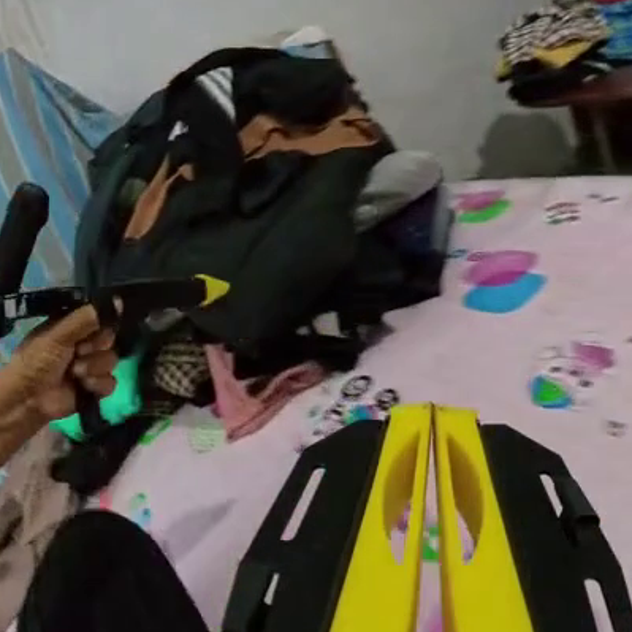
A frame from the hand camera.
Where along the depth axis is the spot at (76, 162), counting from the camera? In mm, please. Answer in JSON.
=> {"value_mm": 1065}
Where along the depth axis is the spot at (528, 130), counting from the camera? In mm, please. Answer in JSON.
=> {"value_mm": 2416}
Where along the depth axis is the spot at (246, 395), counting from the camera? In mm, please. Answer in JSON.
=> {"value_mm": 668}
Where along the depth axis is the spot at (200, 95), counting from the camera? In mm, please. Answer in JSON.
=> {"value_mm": 827}
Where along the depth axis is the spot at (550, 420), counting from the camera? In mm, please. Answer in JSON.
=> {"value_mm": 394}
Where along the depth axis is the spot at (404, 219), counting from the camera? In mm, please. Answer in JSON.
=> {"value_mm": 767}
